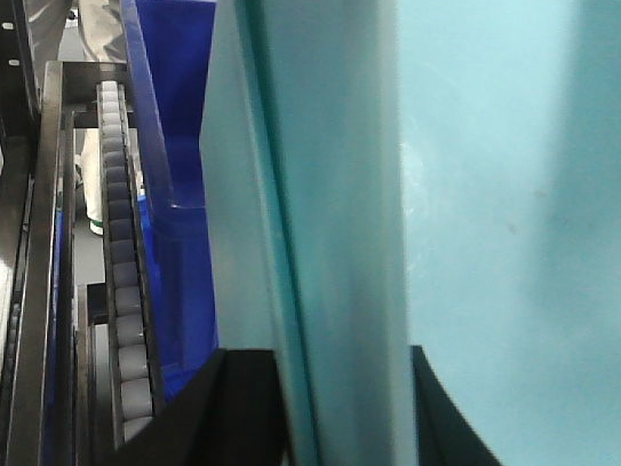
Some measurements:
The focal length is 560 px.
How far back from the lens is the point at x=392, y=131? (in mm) 74 mm
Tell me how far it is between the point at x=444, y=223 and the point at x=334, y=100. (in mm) 108 mm
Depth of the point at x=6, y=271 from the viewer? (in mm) 509 mm
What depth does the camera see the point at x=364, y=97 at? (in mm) 80 mm
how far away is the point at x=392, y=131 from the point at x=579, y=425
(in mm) 185 mm
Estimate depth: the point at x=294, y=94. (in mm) 109 mm
